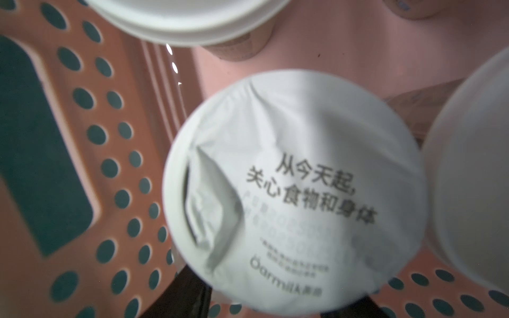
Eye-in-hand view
Query: I'm trying to aim at the lid near (x=177, y=22) — tell me the sideways and up/down shift. I need it in meters.
Result: 0.023 m to the left, 0.096 m up
Query: Estimate how far from the lens the lid near (x=177, y=22) is. I need it in meters.
Result: 0.048 m
